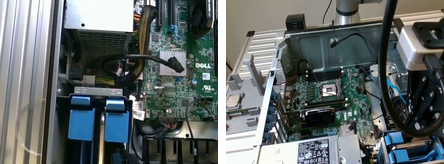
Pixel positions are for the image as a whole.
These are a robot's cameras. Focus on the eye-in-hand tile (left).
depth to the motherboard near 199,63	32.7 cm
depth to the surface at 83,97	17.4 cm
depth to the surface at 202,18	27.7 cm
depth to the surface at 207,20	26.4 cm
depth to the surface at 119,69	32.4 cm
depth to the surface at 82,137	17.2 cm
